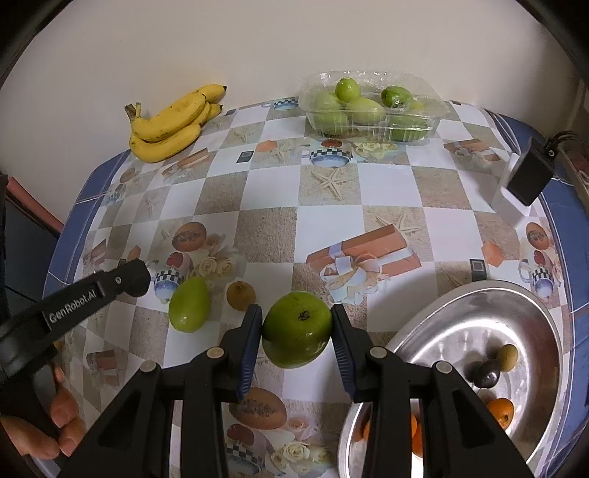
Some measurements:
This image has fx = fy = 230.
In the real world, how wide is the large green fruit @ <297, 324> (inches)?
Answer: 1.3 inches.
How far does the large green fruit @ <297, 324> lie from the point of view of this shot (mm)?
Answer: 99 millimetres.
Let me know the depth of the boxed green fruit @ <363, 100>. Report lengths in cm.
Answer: 23.6 centimetres.
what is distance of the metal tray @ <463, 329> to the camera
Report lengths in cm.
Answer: 14.4 centimetres.
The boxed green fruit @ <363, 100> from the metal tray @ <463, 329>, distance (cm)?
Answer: 28.6 centimetres.
